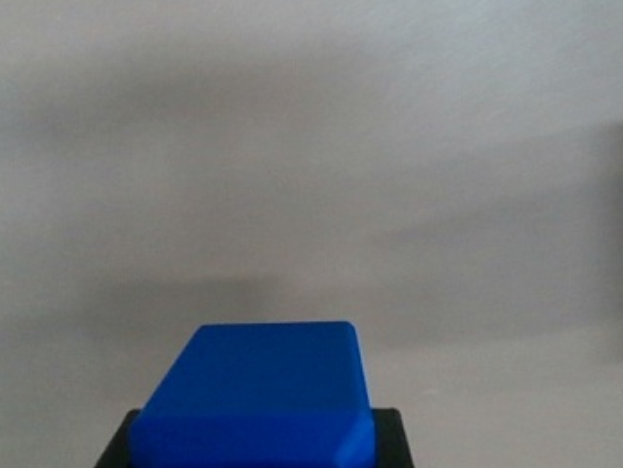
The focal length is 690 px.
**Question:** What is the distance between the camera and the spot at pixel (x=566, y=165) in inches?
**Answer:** 10.2

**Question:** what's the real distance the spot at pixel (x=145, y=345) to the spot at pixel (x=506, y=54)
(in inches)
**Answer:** 7.0

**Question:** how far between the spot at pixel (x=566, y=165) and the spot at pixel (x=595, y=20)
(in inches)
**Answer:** 2.1

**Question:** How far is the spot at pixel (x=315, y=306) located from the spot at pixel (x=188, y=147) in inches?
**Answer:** 3.1

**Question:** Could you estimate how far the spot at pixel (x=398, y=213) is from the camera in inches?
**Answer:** 10.3

